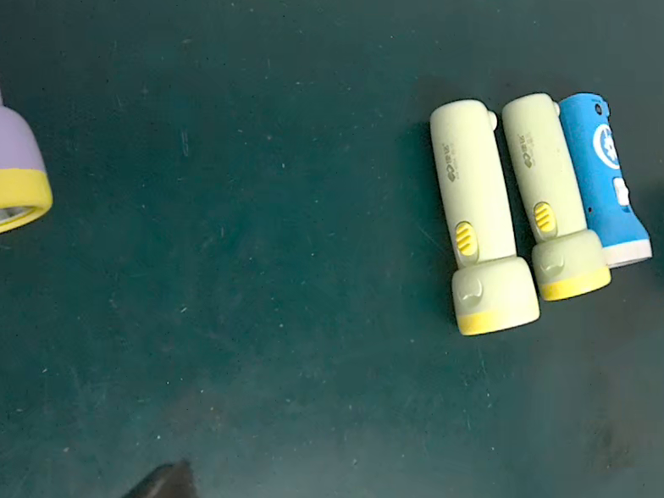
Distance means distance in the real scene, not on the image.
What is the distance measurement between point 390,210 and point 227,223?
8.7cm

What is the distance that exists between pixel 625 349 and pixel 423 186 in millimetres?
201

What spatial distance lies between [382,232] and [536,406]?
0.144 metres

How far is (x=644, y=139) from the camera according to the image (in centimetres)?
43.9

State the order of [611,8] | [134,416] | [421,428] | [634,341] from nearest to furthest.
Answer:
[134,416]
[421,428]
[634,341]
[611,8]

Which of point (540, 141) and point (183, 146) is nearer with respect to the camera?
point (183, 146)

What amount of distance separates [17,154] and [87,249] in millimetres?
52

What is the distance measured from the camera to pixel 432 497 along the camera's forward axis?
302 millimetres

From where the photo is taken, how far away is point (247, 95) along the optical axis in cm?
28.3

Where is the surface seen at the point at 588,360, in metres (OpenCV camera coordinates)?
(0.175, 0.072, 0.370)

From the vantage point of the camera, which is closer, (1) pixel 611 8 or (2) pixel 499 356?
(2) pixel 499 356

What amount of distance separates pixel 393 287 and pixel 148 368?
0.388 feet

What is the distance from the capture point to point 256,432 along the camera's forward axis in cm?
26.8

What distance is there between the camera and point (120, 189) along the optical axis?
0.255 metres

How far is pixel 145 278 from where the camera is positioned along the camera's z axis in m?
0.255

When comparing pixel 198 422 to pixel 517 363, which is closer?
pixel 198 422

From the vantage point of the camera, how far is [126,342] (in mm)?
250

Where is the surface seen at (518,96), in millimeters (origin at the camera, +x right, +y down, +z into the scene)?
(129, -99, 371)

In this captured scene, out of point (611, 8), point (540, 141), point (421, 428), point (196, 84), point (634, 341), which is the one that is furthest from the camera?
point (611, 8)

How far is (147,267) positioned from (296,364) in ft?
0.248

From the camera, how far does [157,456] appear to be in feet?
0.823

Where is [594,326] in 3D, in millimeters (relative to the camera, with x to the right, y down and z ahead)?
(184, 52, 376)

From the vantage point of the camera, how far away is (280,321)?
0.913 feet
